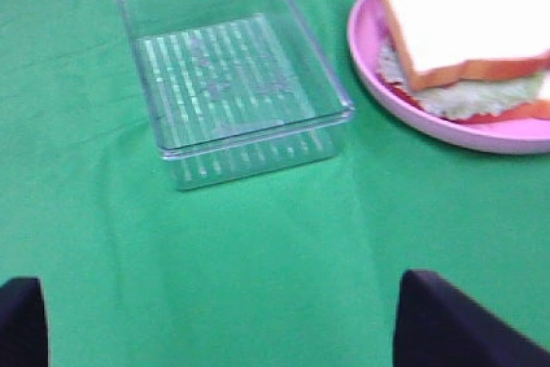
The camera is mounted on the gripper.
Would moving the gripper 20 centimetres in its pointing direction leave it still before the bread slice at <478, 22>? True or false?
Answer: true
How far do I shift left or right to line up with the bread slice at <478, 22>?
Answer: 19.4 centimetres right
